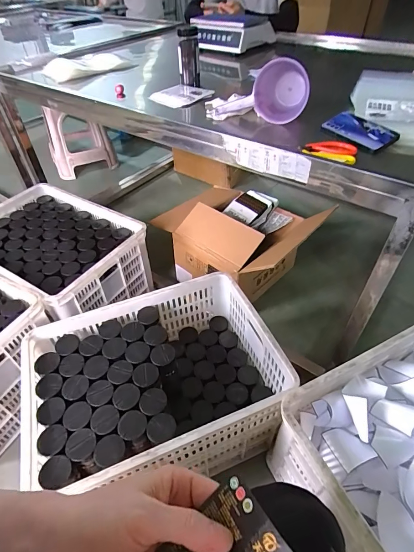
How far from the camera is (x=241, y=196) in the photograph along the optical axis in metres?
1.342

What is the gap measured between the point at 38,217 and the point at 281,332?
1036mm

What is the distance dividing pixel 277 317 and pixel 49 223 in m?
0.950

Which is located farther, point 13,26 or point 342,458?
point 13,26

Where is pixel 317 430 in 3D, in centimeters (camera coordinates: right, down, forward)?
(23.6, 32.9, 69.3)

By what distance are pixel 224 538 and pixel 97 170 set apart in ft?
6.922

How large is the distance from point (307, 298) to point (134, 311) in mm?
742

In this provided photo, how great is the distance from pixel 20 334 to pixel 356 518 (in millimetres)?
866

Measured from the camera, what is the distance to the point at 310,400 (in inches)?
29.40

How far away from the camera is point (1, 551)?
0.814ft

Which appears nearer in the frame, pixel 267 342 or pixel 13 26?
pixel 267 342

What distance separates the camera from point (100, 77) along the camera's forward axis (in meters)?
1.127

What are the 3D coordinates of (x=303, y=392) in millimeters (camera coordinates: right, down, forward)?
(207, 250, 698)

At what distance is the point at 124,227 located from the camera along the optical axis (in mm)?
1197

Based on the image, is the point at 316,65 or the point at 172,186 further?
the point at 172,186

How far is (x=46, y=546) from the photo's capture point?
232mm

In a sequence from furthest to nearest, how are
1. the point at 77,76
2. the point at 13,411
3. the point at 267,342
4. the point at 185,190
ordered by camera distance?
the point at 185,190, the point at 77,76, the point at 13,411, the point at 267,342

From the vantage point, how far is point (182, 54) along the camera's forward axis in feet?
3.253

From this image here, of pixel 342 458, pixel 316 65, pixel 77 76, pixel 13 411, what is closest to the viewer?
pixel 342 458

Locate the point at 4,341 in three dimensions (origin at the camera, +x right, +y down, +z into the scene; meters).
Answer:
(-0.526, 0.168, 0.843)

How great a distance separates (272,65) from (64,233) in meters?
0.878

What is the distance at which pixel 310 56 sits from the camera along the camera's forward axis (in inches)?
52.60

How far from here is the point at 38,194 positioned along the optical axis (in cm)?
132.6
